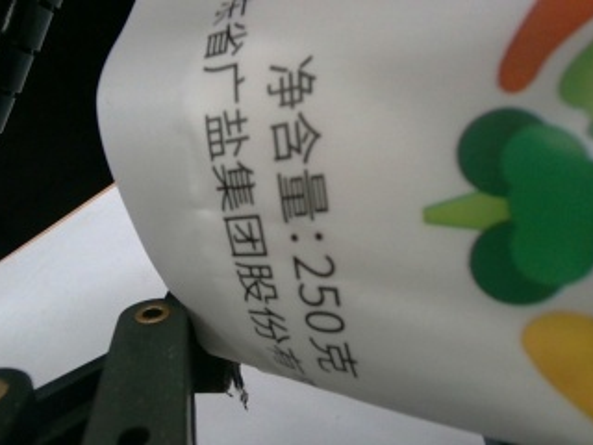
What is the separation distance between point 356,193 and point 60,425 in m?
0.066

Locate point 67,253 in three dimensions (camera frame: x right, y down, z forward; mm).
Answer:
(-191, 26, 328)

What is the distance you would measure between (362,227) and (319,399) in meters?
0.145

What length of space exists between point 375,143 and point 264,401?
16.2 cm

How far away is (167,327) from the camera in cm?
7.9

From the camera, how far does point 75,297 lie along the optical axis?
280 mm

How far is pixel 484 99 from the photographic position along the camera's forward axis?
0.049m

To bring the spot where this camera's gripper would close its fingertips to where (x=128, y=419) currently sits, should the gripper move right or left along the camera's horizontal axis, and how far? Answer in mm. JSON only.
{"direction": "left", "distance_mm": 29}

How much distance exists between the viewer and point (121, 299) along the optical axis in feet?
0.870

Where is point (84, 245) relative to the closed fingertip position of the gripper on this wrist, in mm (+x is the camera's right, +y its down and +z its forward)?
(-183, 13, 219)

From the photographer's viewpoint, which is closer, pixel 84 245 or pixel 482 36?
pixel 482 36

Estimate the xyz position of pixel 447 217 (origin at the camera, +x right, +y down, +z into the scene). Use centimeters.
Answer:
(2.0, -0.1, 5.3)

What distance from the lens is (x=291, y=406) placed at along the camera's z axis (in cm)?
18.0

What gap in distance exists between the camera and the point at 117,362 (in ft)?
0.223

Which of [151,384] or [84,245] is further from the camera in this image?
[84,245]

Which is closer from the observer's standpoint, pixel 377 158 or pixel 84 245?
pixel 377 158

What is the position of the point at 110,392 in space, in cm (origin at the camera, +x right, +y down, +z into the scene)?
(-2.9, 2.6, 6.1)

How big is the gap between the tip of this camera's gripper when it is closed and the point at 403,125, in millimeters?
63

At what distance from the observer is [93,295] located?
0.907ft

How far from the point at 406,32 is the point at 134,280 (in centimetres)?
26.8

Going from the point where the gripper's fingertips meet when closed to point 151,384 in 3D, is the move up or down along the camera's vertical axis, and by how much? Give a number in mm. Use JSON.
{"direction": "down", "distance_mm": 20}

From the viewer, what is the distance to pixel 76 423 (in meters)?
0.071

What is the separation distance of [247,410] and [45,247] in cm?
26.4

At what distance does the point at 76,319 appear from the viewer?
0.261 m
